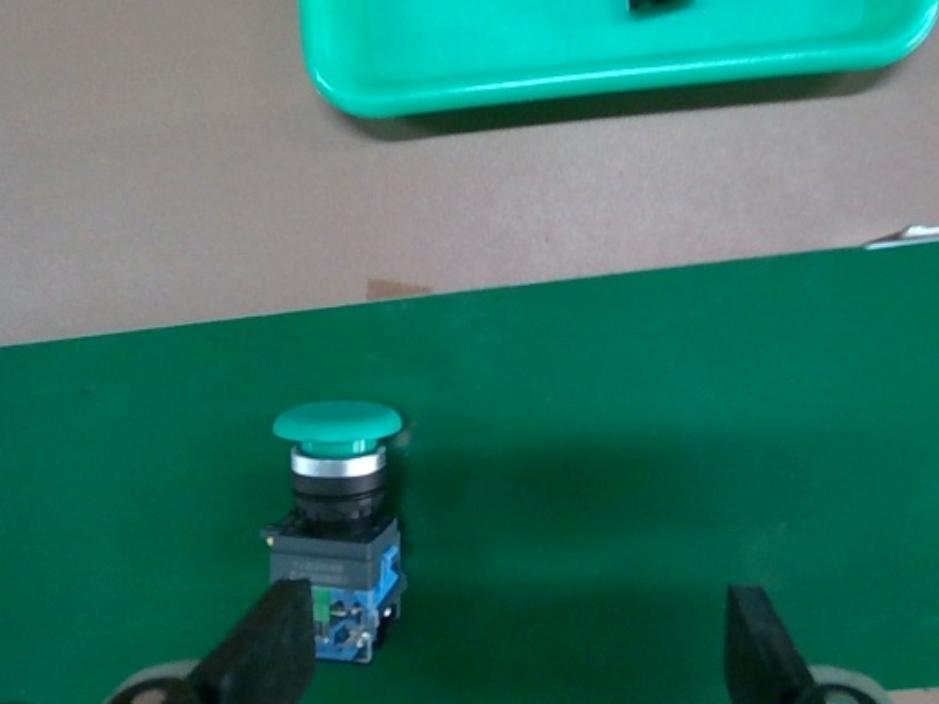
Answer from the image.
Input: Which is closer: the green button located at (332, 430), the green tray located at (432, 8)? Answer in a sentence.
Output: Between the green button located at (332, 430) and the green tray located at (432, 8), the one closer to the camera is the green button.
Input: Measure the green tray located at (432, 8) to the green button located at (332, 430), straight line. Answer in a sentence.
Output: The estimated distance from the green button located at (332, 430) to the green tray located at (432, 8) is 19.3 centimetres.
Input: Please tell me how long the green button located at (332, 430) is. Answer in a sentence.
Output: From one end to the other, the green button located at (332, 430) is roughly 4.0 centimetres.
